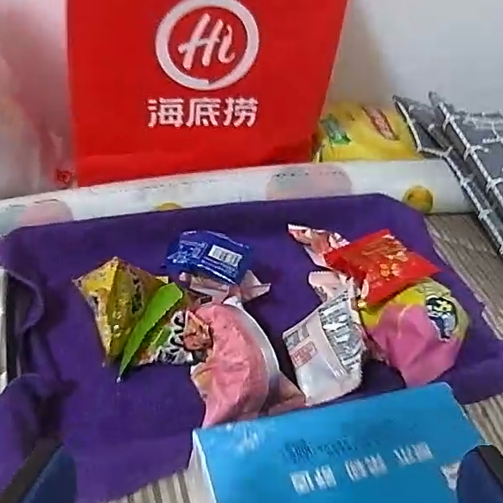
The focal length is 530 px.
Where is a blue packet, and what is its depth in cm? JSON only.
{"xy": [211, 252], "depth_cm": 35.5}
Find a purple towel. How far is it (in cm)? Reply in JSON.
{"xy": [66, 373], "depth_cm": 33.4}
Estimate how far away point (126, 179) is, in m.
0.464
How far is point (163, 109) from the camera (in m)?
0.427
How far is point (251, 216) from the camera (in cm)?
44.5
